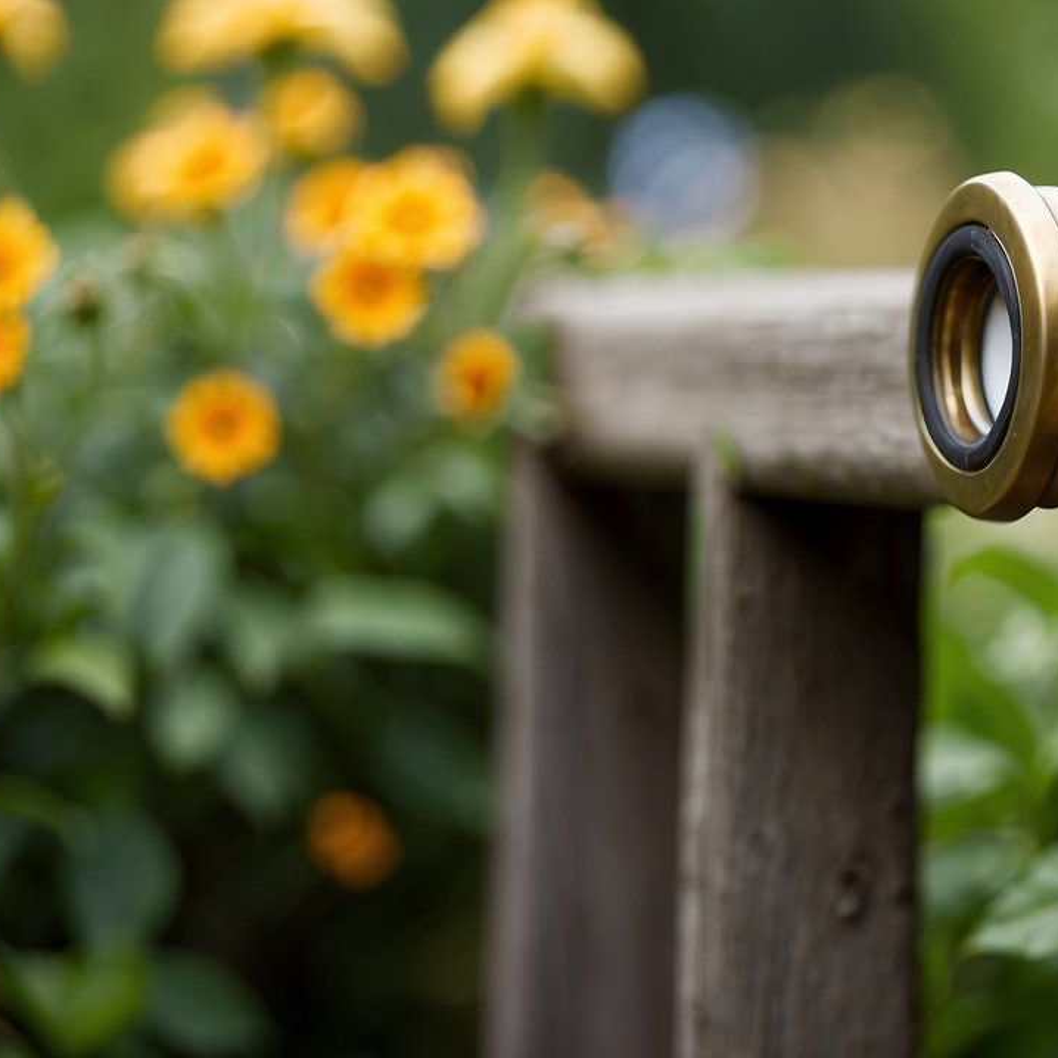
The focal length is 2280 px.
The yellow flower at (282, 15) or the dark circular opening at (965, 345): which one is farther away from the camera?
The yellow flower.
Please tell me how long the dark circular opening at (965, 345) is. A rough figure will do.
Approx. 0.05 metres.
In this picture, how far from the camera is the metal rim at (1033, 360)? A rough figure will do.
Approx. 0.39 metres.
